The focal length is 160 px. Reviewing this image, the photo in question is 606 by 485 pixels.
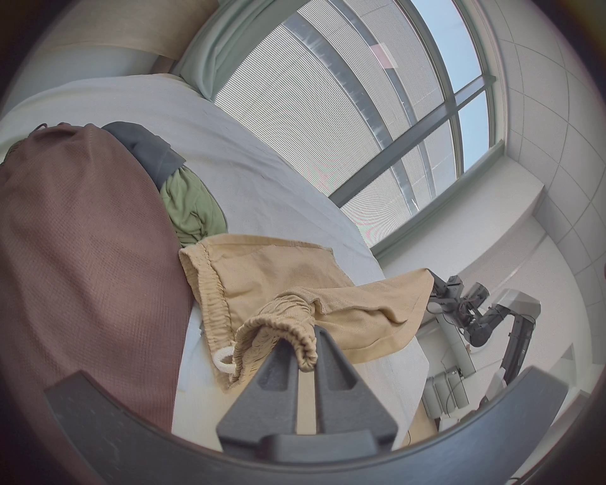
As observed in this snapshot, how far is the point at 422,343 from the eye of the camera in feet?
5.903

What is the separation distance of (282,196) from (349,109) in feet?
3.464

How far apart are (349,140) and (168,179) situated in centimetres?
140.9

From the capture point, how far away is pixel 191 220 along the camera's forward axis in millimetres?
187

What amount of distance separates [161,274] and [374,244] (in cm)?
228.6

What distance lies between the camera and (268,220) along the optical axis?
0.382 metres

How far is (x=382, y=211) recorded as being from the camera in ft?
5.840

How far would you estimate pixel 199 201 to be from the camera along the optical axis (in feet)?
0.659

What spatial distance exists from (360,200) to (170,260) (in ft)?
5.564

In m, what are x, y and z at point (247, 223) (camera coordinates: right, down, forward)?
(-0.110, -0.039, 0.315)

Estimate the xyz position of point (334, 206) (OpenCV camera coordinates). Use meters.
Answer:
(0.276, -0.311, 1.378)

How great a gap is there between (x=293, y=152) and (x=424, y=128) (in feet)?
4.012

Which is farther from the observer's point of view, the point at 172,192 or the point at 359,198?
the point at 359,198

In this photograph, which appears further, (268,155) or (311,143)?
(311,143)

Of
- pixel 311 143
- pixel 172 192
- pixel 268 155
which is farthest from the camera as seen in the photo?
pixel 311 143

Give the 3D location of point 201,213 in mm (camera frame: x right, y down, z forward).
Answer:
(-136, -40, 197)

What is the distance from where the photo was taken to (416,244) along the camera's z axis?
187.9cm

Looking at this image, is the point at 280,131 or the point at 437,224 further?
the point at 437,224

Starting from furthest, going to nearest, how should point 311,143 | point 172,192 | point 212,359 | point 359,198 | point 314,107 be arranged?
point 359,198 → point 311,143 → point 314,107 → point 172,192 → point 212,359

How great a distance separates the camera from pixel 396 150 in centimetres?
122.9

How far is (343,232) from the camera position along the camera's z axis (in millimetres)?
969

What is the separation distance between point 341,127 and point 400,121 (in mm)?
604

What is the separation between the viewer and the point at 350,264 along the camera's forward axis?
68.9cm
